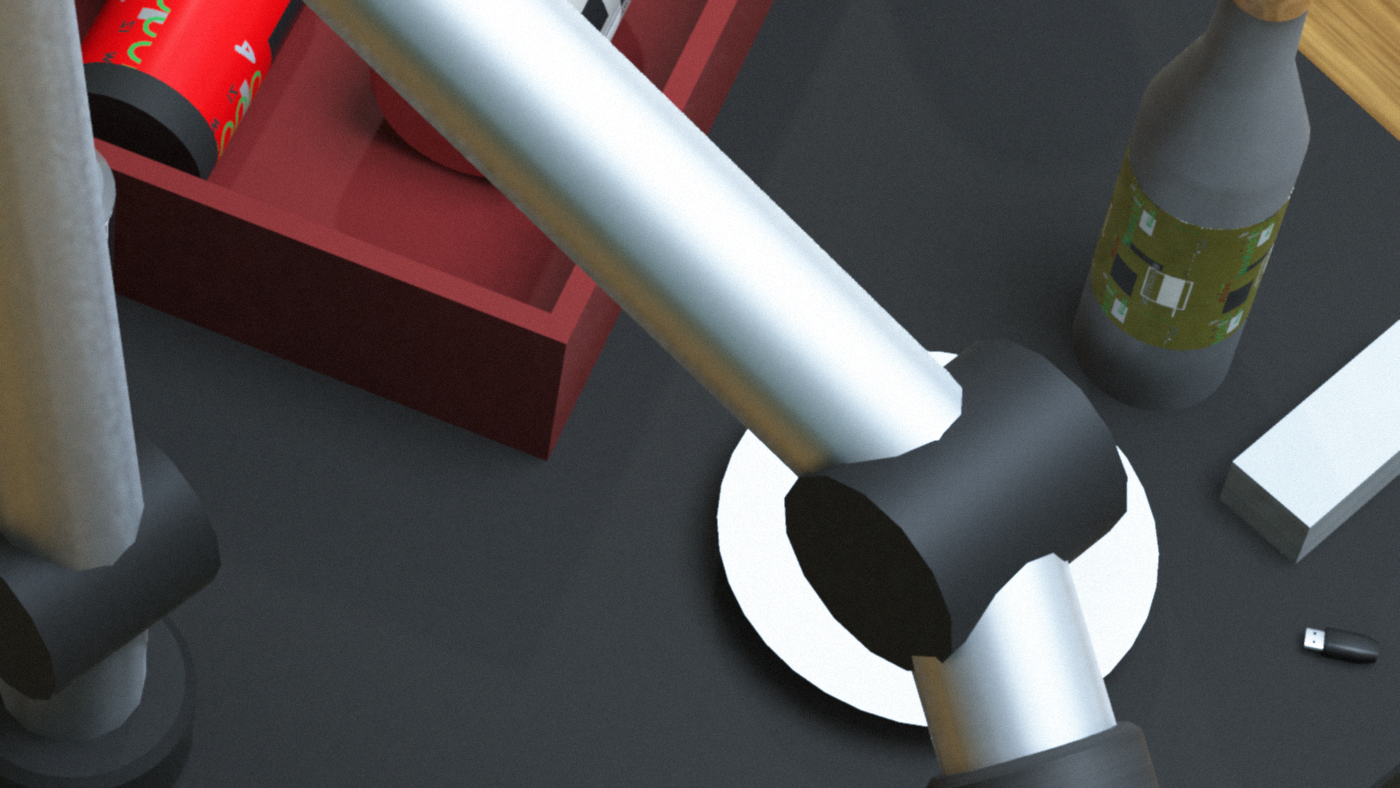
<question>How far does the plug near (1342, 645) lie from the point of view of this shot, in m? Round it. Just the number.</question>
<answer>1.8</answer>
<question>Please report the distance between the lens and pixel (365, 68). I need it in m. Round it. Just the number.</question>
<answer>1.9</answer>
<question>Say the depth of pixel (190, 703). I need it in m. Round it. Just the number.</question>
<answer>1.7</answer>
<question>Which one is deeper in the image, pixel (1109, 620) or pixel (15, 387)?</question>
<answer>pixel (1109, 620)</answer>
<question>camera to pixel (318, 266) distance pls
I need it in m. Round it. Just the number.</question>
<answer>1.8</answer>
